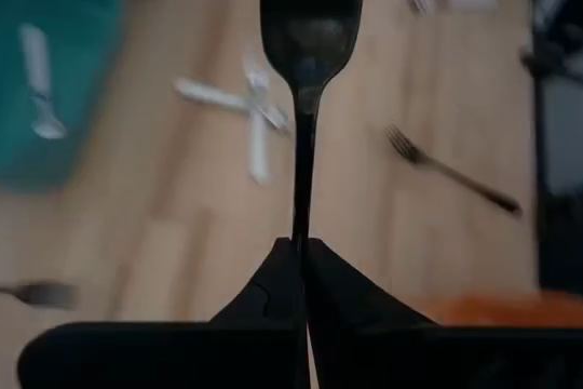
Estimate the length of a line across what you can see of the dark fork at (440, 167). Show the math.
Real size ≈ 20.2 cm
Edge pixels: (388, 135), (519, 215)
Apparent size = √((519 - 388)² + (215 - 135)²) = 153 px
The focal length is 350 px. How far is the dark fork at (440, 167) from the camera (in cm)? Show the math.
Depth = focal length · real size / apparent size = 350 · 20.2 / 153 = 46.2 cm
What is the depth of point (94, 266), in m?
0.354
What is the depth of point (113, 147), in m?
0.389
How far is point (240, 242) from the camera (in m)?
0.385
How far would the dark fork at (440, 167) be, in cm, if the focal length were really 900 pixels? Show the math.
Depth = focal length · real size / apparent size = 900 · 20.2 / 153 = 118.8 cm
